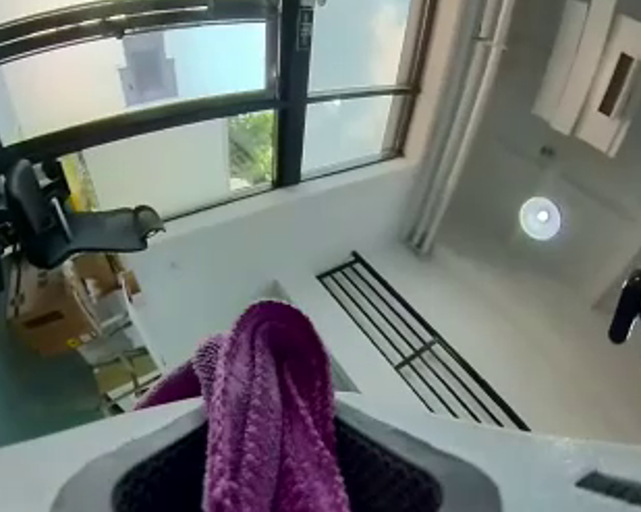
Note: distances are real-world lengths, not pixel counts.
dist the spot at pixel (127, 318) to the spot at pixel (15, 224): 1.45 m
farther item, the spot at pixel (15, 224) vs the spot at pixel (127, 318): the spot at pixel (127, 318)
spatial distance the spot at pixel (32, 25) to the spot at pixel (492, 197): 5.80 m
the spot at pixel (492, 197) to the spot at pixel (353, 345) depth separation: 1.27 m
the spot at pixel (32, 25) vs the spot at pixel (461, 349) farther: the spot at pixel (461, 349)
